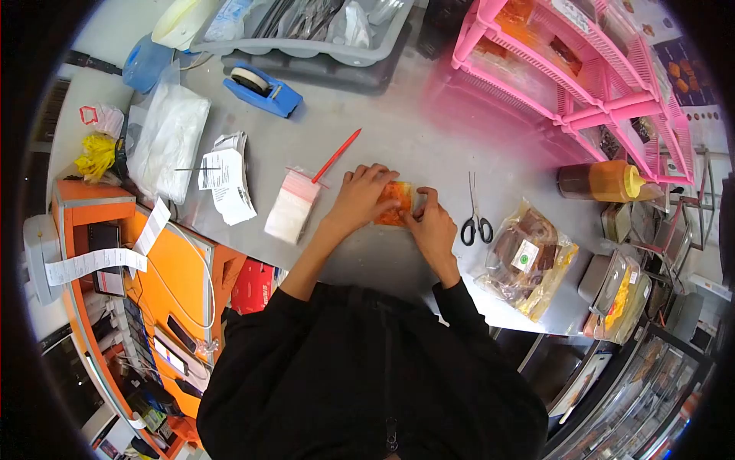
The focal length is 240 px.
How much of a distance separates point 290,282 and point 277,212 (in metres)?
0.161

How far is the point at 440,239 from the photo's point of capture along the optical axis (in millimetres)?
367

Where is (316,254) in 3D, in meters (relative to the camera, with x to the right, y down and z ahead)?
(-0.095, 0.033, 0.332)

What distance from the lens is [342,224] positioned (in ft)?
1.117

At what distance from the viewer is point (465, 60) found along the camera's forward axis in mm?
345

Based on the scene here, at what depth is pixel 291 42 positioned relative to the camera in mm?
311

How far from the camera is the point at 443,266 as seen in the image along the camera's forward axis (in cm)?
36.3

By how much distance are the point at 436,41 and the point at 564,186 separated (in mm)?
463

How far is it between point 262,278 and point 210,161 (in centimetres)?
65.8

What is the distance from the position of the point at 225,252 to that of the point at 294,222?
0.252 meters

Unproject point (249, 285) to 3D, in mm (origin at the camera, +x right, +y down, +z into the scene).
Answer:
(-597, 245, 921)

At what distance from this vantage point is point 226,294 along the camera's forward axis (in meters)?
0.536

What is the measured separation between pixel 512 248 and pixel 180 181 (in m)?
0.739

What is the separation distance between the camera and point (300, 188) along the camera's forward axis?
415mm

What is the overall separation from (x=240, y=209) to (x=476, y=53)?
2.031ft

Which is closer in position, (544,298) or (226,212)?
(226,212)

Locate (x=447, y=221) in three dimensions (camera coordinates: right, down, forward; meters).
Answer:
(0.109, -0.016, 0.382)

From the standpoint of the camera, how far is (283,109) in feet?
1.260

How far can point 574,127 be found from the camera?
36.4 cm
